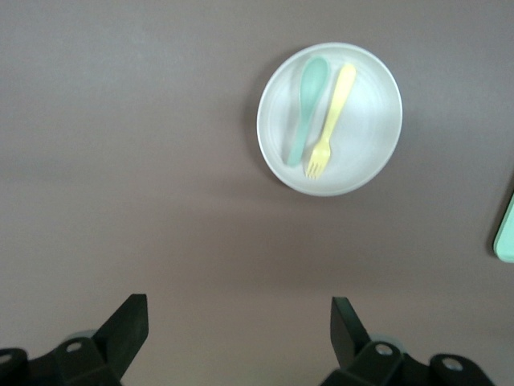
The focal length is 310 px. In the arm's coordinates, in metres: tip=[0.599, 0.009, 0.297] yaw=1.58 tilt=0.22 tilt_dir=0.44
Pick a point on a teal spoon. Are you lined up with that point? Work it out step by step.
Teal spoon: pixel (315, 75)
Spot straight below the gripper: (232, 180)
Error right in the picture ≈ 0.113 m
Error up in the picture ≈ 0.140 m
Picture right, in the arm's axes = (cos(yaw), sin(yaw)) = (cos(1.58), sin(1.58)) = (-0.009, 1.000)
Picture up, in the arm's axes = (-sin(yaw), cos(yaw)) = (-1.000, -0.009)
Move = error right · picture right + error up · picture up = 0.113 · (-0.009, 1.000) + 0.140 · (-1.000, -0.009) = (-0.141, 0.112) m
Goal = tip + move = (0.599, 0.009) + (-0.141, 0.112) = (0.458, 0.121) m
Length of the move = √((-0.141)² + 0.112²) = 0.180 m
Lined up (within 0.02 m)? 0.180 ≥ 0.02, so no
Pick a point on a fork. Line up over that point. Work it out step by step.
Fork: pixel (320, 156)
Spot straight below the gripper: (232, 180)
Error right in the picture ≈ 0.126 m
Error up in the picture ≈ 0.033 m
Picture right, in the arm's axes = (cos(yaw), sin(yaw)) = (cos(1.58), sin(1.58)) = (-0.009, 1.000)
Picture up, in the arm's axes = (-sin(yaw), cos(yaw)) = (-1.000, -0.009)
Move = error right · picture right + error up · picture up = 0.126 · (-0.009, 1.000) + 0.033 · (-1.000, -0.009) = (-0.034, 0.126) m
Goal = tip + move = (0.599, 0.009) + (-0.034, 0.126) = (0.565, 0.135) m
Length of the move = √((-0.034)² + 0.126²) = 0.131 m
Lined up already (within 0.02 m)? 0.131 ≥ 0.02, so no
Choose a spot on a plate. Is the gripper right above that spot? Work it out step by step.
Plate: pixel (368, 128)
Spot straight below the gripper: (232, 180)
Error right in the picture ≈ 0.198 m
Error up in the picture ≈ 0.070 m
Picture right, in the arm's axes = (cos(yaw), sin(yaw)) = (cos(1.58), sin(1.58)) = (-0.009, 1.000)
Picture up, in the arm's axes = (-sin(yaw), cos(yaw)) = (-1.000, -0.009)
Move = error right · picture right + error up · picture up = 0.198 · (-0.009, 1.000) + 0.070 · (-1.000, -0.009) = (-0.072, 0.197) m
Goal = tip + move = (0.599, 0.009) + (-0.072, 0.197) = (0.527, 0.206) m
Length of the move = √((-0.072)² + 0.197²) = 0.210 m
Lined up (within 0.02 m)? 0.210 ≥ 0.02, so no
